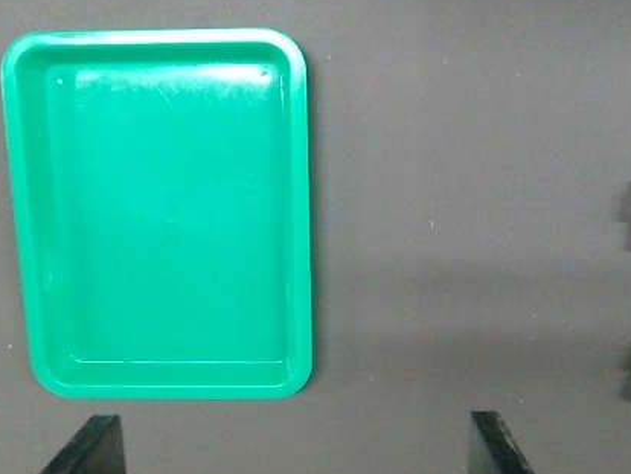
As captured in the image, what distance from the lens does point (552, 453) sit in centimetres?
57.8

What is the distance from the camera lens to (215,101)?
0.53 meters

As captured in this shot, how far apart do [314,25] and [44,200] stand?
293 mm

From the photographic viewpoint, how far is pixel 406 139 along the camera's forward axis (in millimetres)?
530

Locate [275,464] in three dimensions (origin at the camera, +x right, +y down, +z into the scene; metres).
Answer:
(-0.040, 0.228, 0.597)

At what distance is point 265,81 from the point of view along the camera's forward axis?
0.53 m

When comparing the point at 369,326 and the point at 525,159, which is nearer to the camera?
the point at 525,159

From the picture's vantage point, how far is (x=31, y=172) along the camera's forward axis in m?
0.53

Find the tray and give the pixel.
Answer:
(156, 215)

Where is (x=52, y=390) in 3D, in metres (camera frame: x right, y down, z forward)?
(-0.248, 0.145, 0.566)

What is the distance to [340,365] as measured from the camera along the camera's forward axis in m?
0.57

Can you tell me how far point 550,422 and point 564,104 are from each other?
30.6cm

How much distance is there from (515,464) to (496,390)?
479mm

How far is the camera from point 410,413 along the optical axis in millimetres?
579

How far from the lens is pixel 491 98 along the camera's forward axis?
0.52 metres

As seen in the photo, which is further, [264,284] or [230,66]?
[264,284]

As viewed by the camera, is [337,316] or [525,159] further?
[337,316]

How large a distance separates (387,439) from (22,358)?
1.215ft
